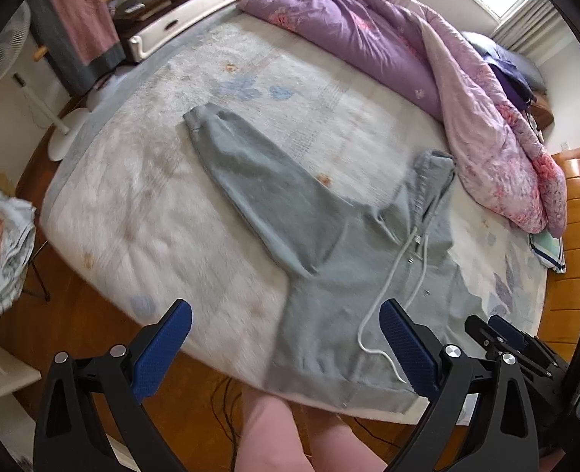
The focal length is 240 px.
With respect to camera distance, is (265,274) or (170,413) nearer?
(265,274)

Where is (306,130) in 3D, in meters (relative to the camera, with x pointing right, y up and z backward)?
(0.040, 0.253, -0.529)

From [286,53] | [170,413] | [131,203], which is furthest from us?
[170,413]

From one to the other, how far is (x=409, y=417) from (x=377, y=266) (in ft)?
1.587

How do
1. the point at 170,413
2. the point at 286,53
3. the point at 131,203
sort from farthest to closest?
1. the point at 170,413
2. the point at 286,53
3. the point at 131,203

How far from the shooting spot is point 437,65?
0.527 meters

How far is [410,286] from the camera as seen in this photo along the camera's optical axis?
51.5cm

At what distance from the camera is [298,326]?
45.4 centimetres

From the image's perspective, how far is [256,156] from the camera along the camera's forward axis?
487mm

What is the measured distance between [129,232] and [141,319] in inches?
7.23

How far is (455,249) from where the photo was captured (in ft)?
1.884

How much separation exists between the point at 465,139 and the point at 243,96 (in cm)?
69.8

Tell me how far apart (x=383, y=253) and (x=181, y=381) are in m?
1.071

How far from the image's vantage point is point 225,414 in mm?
913

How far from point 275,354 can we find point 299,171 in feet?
1.272

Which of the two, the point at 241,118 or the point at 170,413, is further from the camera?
the point at 170,413

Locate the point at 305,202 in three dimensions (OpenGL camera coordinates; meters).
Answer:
(0.033, 0.070, -0.497)

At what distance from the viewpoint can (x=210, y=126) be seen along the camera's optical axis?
466 mm

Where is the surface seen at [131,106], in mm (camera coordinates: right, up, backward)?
(-402, 334, -439)

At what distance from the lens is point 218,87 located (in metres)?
0.500

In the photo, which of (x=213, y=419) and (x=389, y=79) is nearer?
(x=389, y=79)

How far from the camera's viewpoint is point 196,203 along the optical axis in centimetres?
45.8

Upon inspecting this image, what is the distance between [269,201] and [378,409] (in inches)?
23.15
